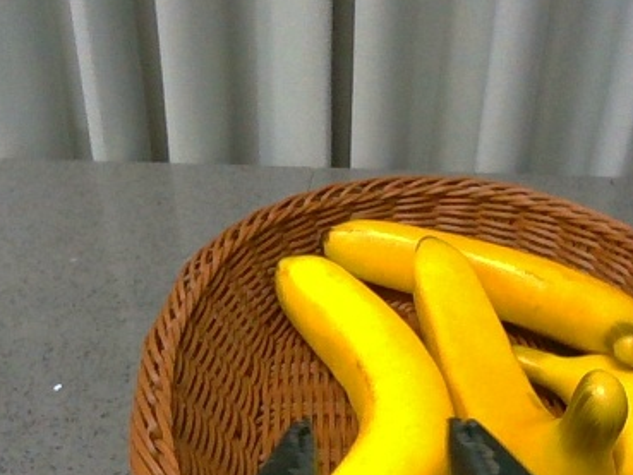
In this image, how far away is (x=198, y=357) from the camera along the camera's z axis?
0.297 metres

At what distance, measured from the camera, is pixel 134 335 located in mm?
392

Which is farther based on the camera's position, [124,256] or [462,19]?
[462,19]

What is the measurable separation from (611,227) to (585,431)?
0.675 feet

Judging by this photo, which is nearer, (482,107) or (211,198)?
(211,198)

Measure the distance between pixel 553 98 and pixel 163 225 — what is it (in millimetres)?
369

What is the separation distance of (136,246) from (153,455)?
0.958 feet

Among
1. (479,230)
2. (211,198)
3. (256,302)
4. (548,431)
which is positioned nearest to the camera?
(548,431)

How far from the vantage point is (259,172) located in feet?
2.062

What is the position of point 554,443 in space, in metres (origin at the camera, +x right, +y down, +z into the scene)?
(0.076, 0.066, 0.215)

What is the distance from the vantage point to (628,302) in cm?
32.5

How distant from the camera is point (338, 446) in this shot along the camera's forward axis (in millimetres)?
307

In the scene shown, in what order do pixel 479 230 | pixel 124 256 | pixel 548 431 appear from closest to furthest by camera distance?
1. pixel 548 431
2. pixel 479 230
3. pixel 124 256

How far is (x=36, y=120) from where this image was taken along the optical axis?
664 mm

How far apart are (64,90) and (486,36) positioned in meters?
0.398

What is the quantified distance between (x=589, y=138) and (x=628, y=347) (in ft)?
1.276

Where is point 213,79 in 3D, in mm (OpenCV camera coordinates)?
(-94, -144, 633)

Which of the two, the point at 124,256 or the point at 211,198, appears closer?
the point at 124,256

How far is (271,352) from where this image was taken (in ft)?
1.199

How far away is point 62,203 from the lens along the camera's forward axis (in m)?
0.565

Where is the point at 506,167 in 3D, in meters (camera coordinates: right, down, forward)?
(0.179, -0.066, 0.652)

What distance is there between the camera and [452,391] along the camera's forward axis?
0.296 m

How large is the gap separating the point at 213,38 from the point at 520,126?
0.288 m
